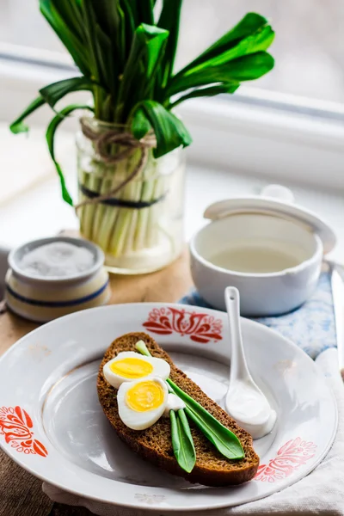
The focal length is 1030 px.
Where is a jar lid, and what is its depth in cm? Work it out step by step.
Position in the image: (274, 207)
Opposite edges: (212, 204), (331, 228)
Size in pixels = √((331 - 212)² + (228 - 204)²) = 121 px
Real size ≈ 11.3 cm
Depth = focal length · real size / size in pixels = 1030 · 11.3 / 121 = 96.2 cm
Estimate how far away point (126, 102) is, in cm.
94.8
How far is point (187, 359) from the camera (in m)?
0.872
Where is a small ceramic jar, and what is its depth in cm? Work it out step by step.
Position in the image: (261, 252)
Opposite edges: (192, 266), (334, 238)
Size in pixels = √((334 - 192)² + (266 - 238)²) = 145 px
Real size ≈ 13.5 cm
Depth = focal length · real size / size in pixels = 1030 · 13.5 / 145 = 95.9 cm
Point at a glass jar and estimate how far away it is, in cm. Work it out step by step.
Position in the image: (133, 205)
Opposite edges: (95, 119), (157, 267)
Size in pixels = √((157 - 95)² + (267 - 119)²) = 160 px
Real size ≈ 15.4 cm
Depth = focal length · real size / size in pixels = 1030 · 15.4 / 160 = 99.1 cm
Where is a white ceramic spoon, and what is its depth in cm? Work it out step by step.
Position in the image: (242, 381)
Opposite edges: (226, 288), (255, 438)
Size in pixels = √((255 - 226)² + (438 - 288)²) = 153 px
Real size ≈ 11.9 cm
Depth = focal length · real size / size in pixels = 1030 · 11.9 / 153 = 80.1 cm
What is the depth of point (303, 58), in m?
1.302
